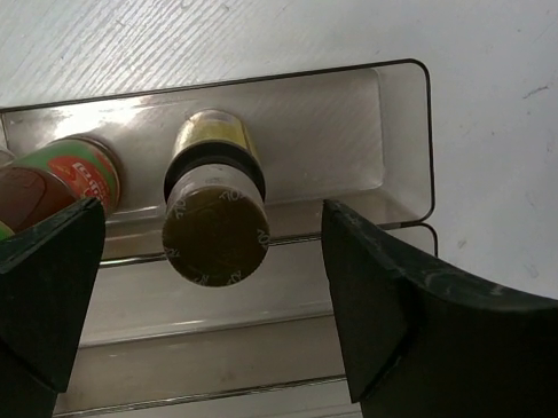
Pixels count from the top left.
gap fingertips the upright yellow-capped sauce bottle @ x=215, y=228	0.034 m
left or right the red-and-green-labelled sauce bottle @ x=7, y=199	left
